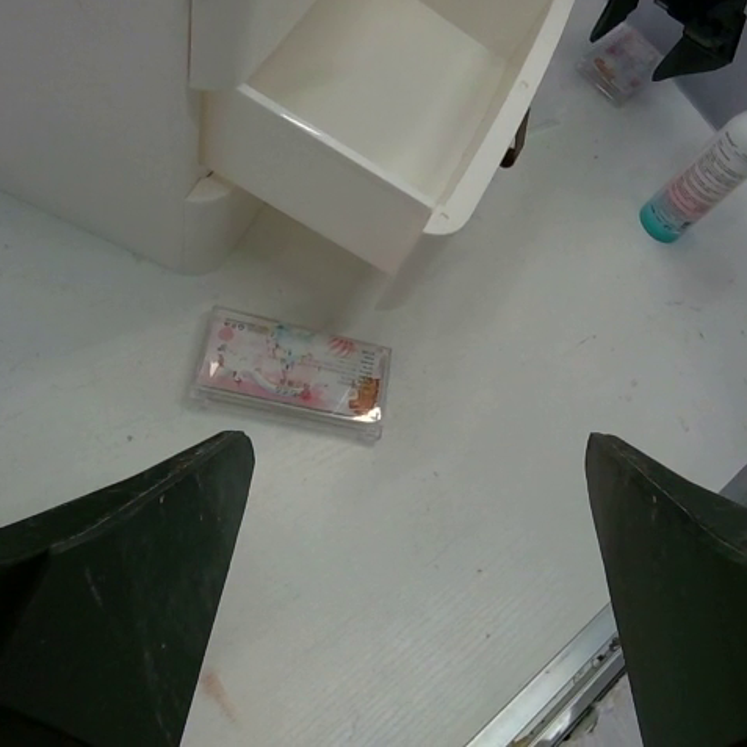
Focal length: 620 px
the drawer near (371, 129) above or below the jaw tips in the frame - above
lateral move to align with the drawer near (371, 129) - left 4 centimeters
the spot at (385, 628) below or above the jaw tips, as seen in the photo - below
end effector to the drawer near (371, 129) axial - 28 centimeters
